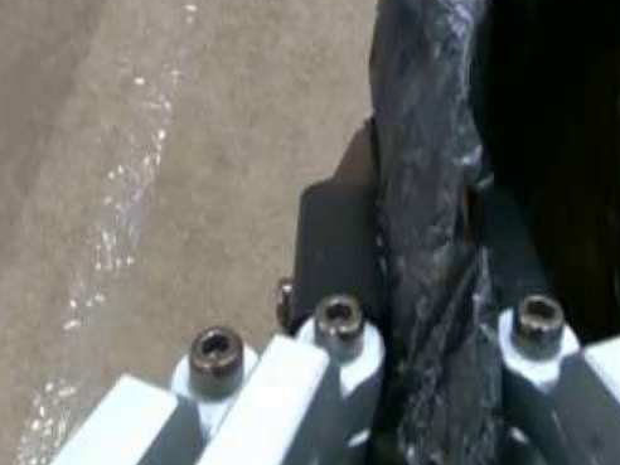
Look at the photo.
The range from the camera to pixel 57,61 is 0.684 meters.
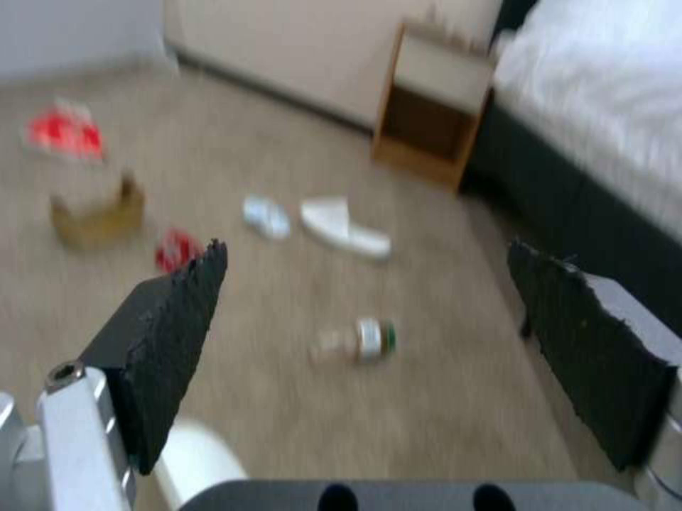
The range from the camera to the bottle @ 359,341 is 0.644 meters.
